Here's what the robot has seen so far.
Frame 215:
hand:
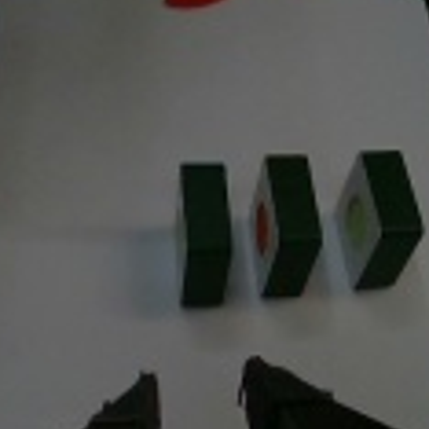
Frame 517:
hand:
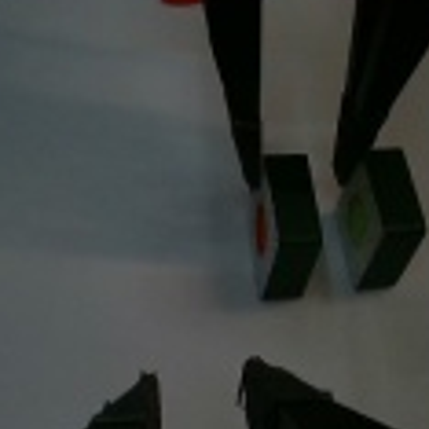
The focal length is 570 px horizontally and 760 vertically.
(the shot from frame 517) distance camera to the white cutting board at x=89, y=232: 28.3 centimeters.
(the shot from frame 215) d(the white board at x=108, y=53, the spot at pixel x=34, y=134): 6.3 centimeters.
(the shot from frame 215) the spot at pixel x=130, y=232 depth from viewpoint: 28.9 centimeters.
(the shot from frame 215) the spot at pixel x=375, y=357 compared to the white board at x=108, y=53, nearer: The spot at pixel x=375, y=357.
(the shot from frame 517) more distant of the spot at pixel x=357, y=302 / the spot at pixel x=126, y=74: The spot at pixel x=126, y=74.
